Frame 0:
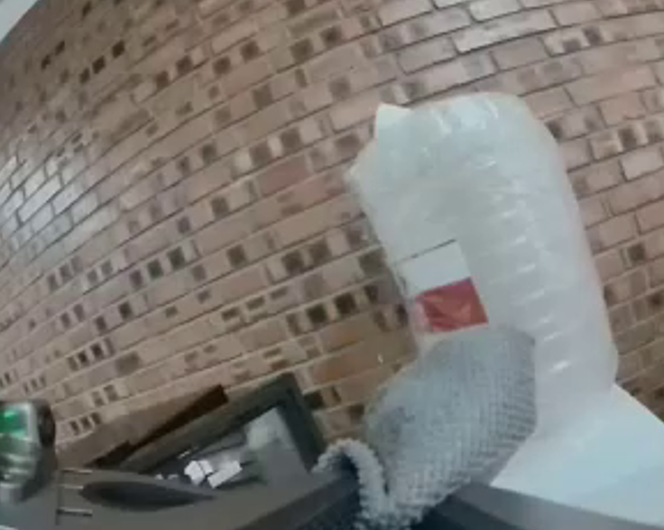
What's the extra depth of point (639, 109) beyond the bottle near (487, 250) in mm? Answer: 207
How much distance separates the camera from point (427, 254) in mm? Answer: 364
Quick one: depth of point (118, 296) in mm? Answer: 832
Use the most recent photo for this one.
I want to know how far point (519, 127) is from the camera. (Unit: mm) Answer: 334
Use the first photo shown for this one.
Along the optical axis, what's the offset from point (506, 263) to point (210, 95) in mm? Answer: 410
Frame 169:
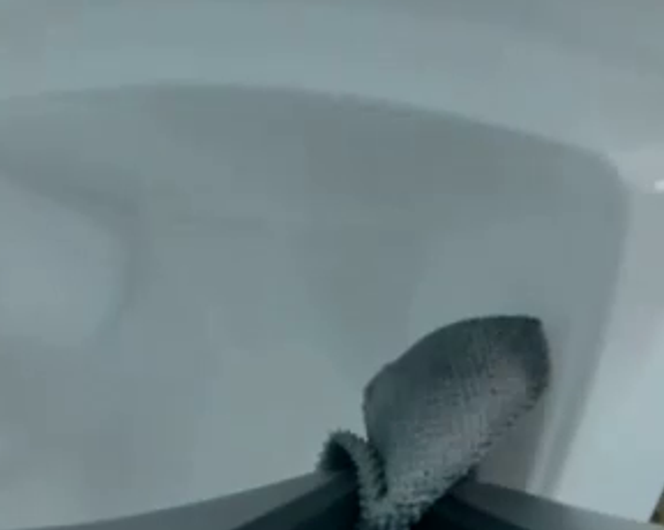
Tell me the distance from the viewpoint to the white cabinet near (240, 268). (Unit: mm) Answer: 232
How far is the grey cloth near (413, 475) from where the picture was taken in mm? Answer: 78
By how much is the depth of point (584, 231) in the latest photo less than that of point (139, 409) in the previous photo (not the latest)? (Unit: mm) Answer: 637
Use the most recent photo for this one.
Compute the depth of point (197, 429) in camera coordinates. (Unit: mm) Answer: 231
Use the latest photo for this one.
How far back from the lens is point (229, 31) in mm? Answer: 216
